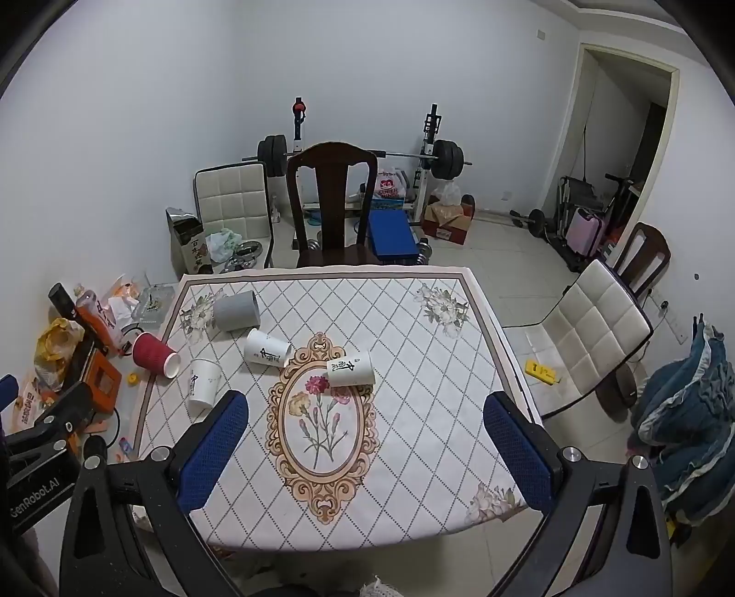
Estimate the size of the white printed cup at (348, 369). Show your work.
Physical size: about 8.6 cm
Endpoints: (327, 370), (372, 368)
Size in the image = sqrt((372 - 327)^2 + (370 - 368)^2) = 45 px
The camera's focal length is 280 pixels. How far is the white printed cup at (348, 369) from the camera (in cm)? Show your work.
Depth = focal length * physical size / size in the image = 280 * 8.6 / 45 = 53.5 cm
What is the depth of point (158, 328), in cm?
61.6
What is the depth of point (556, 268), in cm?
220.2
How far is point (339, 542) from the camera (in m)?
0.353
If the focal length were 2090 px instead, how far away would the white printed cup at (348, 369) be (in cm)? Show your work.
Depth = focal length * physical size / size in the image = 2090 * 8.6 / 45 = 399.4 cm
